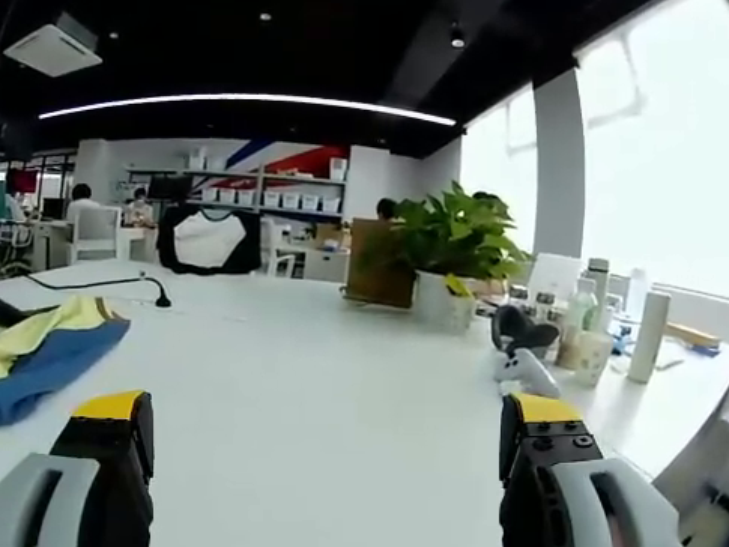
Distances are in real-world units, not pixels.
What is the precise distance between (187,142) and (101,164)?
1.952m

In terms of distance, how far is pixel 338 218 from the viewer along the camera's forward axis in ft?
17.128

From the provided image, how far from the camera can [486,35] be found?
6.546 feet

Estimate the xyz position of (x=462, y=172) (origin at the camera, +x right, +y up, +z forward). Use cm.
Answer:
(140.1, 139.7, 416.0)

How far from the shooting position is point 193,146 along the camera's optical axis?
4828mm

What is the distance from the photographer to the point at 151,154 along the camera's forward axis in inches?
182.60

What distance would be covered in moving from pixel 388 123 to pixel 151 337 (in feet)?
16.732

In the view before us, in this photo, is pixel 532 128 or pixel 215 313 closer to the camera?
pixel 215 313

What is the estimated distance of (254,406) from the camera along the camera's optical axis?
32.4cm

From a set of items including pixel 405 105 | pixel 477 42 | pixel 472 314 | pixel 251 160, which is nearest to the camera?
pixel 472 314

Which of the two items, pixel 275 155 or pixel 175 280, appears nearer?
pixel 175 280

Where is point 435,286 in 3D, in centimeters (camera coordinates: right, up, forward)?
(17.4, -3.2, 76.6)

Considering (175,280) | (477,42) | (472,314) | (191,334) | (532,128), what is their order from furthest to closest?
(532,128), (477,42), (175,280), (472,314), (191,334)

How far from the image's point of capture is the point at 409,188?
5.506 metres

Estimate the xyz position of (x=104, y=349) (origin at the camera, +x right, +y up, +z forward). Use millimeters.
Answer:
(-367, -118, 333)

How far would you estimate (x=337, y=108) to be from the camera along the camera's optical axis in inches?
171.91

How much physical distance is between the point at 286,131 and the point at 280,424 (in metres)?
5.666

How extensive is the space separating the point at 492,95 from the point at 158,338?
12.878 ft

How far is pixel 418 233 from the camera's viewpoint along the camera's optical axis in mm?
760

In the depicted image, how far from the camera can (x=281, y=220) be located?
5.054m

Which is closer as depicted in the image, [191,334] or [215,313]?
[191,334]

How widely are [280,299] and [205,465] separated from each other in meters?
0.667

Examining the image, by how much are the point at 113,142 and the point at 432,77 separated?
5.844 metres
